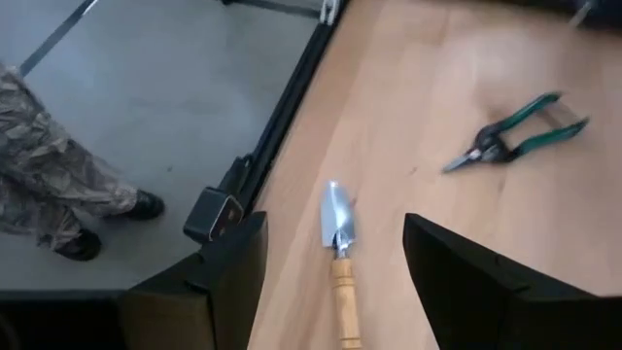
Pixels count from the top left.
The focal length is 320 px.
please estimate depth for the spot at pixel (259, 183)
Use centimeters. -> 34 centimeters
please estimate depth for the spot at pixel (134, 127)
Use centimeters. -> 137 centimeters
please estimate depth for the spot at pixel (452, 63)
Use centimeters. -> 40 centimeters
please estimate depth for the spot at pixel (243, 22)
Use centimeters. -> 164 centimeters
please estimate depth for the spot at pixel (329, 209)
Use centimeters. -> 31 centimeters
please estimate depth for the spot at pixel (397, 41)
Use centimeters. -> 42 centimeters
